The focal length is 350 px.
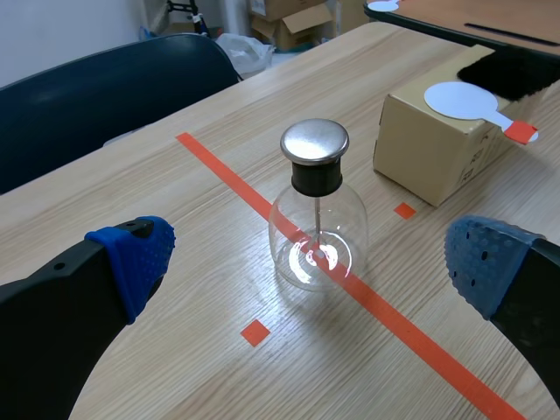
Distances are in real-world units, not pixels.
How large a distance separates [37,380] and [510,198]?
0.455 meters

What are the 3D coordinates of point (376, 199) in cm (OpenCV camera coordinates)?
(11.1, -2.2, 40.8)

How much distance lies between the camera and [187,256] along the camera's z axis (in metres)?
0.375

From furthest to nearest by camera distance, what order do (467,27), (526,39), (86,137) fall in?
1. (467,27)
2. (526,39)
3. (86,137)

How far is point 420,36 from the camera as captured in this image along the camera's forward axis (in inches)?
26.64

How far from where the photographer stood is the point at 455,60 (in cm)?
39.5

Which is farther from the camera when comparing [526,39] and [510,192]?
[526,39]

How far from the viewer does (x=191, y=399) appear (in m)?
0.281

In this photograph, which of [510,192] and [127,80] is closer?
[510,192]

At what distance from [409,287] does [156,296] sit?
251 mm

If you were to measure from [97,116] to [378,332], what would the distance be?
20.89 inches

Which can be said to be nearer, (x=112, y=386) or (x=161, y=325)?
(x=112, y=386)

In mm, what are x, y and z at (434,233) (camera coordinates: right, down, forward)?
(164, 17, 371)

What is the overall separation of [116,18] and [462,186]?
5.677 feet

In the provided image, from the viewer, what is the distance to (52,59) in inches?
44.12

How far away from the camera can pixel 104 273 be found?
0.084m

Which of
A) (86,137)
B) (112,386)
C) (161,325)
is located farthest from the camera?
(86,137)

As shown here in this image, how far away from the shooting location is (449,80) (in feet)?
1.215

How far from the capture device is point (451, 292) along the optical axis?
0.325m

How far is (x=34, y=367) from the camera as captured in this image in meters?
0.065

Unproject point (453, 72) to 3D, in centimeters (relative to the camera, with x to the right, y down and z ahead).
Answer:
(19.1, -16.2, 38.0)

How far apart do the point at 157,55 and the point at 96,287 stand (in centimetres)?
59.8

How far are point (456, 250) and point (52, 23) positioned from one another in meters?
1.481
